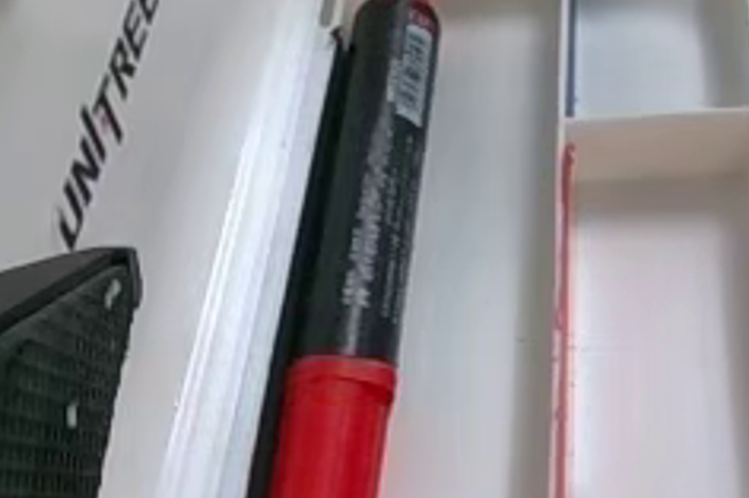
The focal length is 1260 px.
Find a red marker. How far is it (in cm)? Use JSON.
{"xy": [344, 369], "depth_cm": 19.1}
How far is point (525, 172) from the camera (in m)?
0.233
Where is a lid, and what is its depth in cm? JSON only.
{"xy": [84, 58], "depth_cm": 17.4}
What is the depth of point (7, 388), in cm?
7.7
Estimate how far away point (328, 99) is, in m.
0.240
